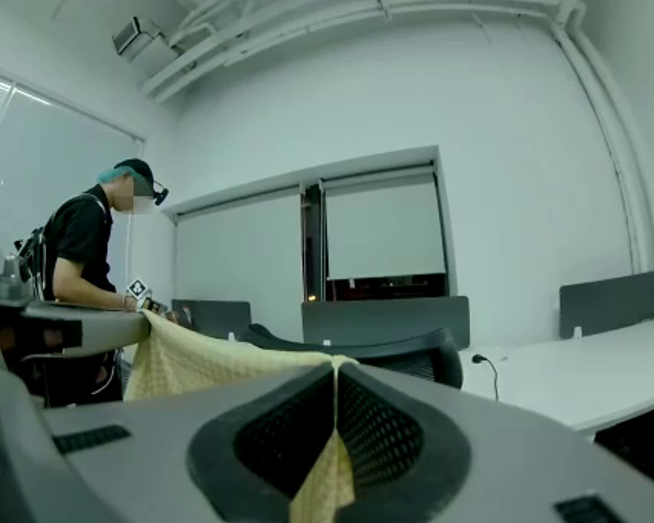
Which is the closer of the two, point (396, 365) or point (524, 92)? Of point (396, 365) and point (524, 92), the one in front from the camera's view is point (396, 365).
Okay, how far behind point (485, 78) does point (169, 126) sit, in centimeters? The extra depth of point (169, 126) over point (485, 78) is 82 centimetres.
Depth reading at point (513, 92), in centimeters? The range from the camera to point (513, 92) is 88 centimetres.
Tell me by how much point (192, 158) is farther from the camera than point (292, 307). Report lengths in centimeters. Point (192, 158) is farther from the camera than point (292, 307) by 26 centimetres.
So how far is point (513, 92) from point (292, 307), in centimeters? A string stretched from point (513, 92) to point (292, 307) would measure 182 centimetres.
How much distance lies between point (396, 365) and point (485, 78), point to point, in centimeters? A straight line from point (396, 365) to point (485, 78) would be 158 centimetres long.
